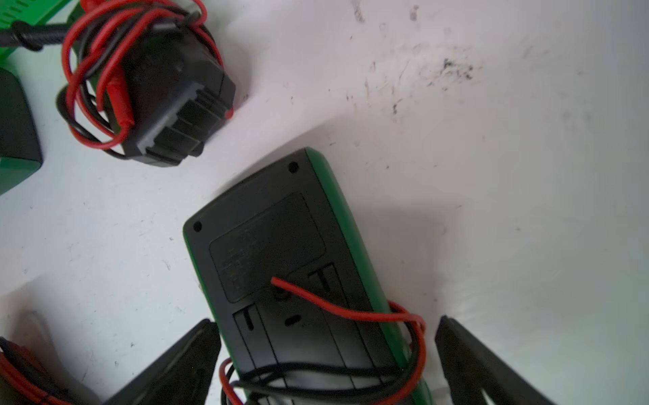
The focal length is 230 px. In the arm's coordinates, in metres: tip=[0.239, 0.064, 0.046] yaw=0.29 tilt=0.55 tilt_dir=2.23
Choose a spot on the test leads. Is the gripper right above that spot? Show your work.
Test leads: pixel (387, 317)
Where the gripper would land: (330, 320)
Error right in the picture ≈ 0.025 m
Error up in the picture ≈ 0.003 m
Picture right, in the arm's axes = (cos(yaw), sin(yaw)) = (cos(0.29), sin(0.29)) = (0.958, 0.286)
Picture up, in the arm's axes = (-sin(yaw), cos(yaw)) = (-0.286, 0.958)
Move = error right × picture right + error up × picture up = 0.025 × (0.958, 0.286) + 0.003 × (-0.286, 0.958) = (0.023, 0.010) m
New position = tip + move = (0.239, 0.064) + (0.023, 0.010) = (0.262, 0.074) m
Length of the move = √(0.023² + 0.010²) = 0.025 m
Lined up (within 0.02 m)? 0.025 ≥ 0.02, so no
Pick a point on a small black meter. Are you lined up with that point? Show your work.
Small black meter: pixel (168, 97)
Where the gripper would land: (330, 320)
Error right in the picture ≈ -0.078 m
Error up in the picture ≈ 0.097 m
Picture right, in the arm's axes = (cos(yaw), sin(yaw)) = (cos(0.29), sin(0.29)) = (0.958, 0.286)
Picture up, in the arm's axes = (-sin(yaw), cos(yaw)) = (-0.286, 0.958)
Move = error right × picture right + error up × picture up = -0.078 × (0.958, 0.286) + 0.097 × (-0.286, 0.958) = (-0.102, 0.071) m
New position = tip + move = (0.239, 0.064) + (-0.102, 0.071) = (0.137, 0.135) m
Length of the move = √((-0.102)² + 0.071²) = 0.124 m
Lined up (within 0.02 m)? 0.124 ≥ 0.02, so no
